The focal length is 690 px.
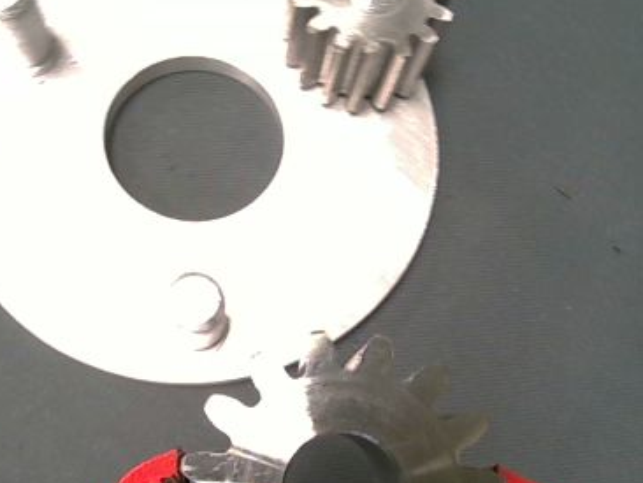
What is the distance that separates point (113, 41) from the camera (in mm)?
193

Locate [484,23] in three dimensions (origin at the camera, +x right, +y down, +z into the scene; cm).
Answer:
(5.0, -6.6, 22.3)

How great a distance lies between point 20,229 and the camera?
0.173 metres

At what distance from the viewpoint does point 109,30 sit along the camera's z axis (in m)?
0.194

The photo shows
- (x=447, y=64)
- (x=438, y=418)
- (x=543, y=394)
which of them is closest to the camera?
(x=438, y=418)

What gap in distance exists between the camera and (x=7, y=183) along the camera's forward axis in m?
0.176

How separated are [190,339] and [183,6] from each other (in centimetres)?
9.7

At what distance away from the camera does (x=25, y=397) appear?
16.6 centimetres

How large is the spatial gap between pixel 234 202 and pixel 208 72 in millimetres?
41

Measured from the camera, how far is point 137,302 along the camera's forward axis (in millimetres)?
172

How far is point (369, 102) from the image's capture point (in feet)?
0.650

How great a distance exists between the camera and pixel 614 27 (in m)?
0.230

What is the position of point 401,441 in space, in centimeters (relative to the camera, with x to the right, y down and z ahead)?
(1.0, 2.5, 8.2)

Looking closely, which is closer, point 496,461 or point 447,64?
point 496,461

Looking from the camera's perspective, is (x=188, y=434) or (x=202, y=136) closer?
(x=188, y=434)

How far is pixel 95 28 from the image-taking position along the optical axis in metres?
0.193

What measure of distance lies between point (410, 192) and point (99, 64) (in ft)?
0.304

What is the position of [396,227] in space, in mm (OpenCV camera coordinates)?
(20, -3, 189)

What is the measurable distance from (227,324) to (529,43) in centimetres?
13.0

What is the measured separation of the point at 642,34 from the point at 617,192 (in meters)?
0.056

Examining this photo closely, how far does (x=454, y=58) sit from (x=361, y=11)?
0.169ft

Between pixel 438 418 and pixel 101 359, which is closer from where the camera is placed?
pixel 438 418

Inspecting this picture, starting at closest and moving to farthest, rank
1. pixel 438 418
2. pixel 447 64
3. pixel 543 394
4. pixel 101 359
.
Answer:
pixel 438 418 → pixel 101 359 → pixel 543 394 → pixel 447 64
